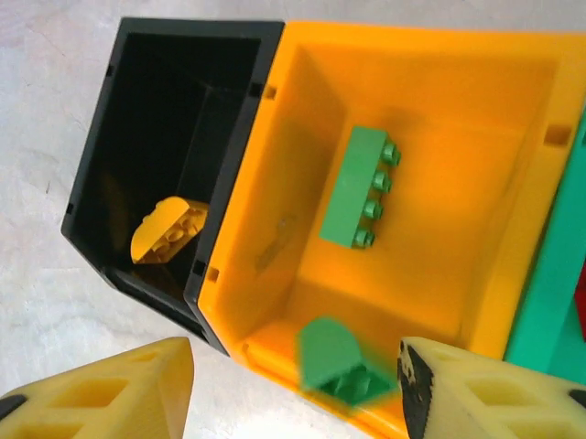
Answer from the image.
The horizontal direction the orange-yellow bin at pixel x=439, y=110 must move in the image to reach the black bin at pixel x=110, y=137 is left.
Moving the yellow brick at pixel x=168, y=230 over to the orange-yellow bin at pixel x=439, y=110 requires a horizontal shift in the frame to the right.
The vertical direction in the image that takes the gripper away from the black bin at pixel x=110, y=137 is down.
